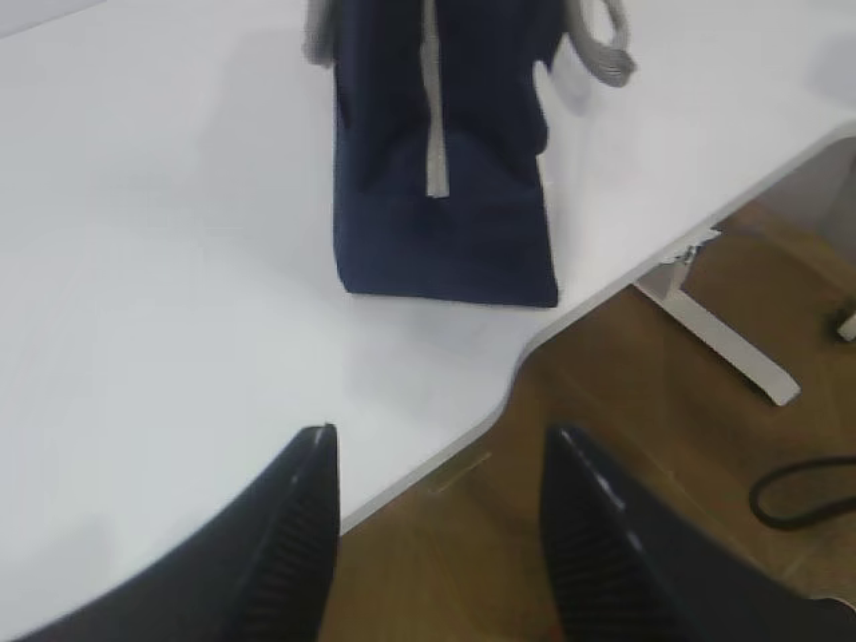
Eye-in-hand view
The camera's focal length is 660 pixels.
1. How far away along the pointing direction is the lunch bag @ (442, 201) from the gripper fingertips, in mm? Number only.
243
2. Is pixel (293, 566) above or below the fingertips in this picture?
below
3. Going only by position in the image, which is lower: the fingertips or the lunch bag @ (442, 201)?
the fingertips
